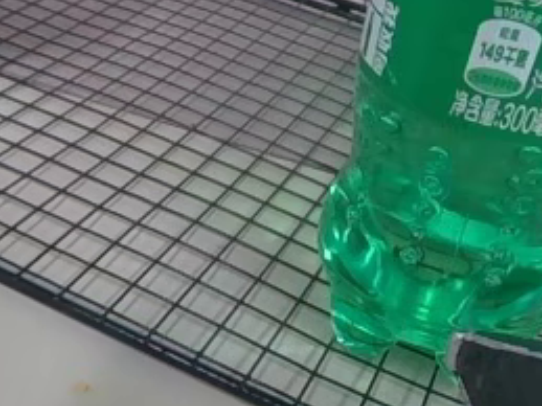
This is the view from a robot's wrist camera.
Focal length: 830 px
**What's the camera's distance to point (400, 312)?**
20.5 centimetres.

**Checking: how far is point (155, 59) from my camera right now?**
Somewhere near 33.2 centimetres.

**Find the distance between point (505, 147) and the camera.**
Looks like 17.8 centimetres.

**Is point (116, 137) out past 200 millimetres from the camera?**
Yes.

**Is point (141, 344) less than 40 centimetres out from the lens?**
Yes.

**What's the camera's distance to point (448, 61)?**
I'd say 17.1 centimetres.

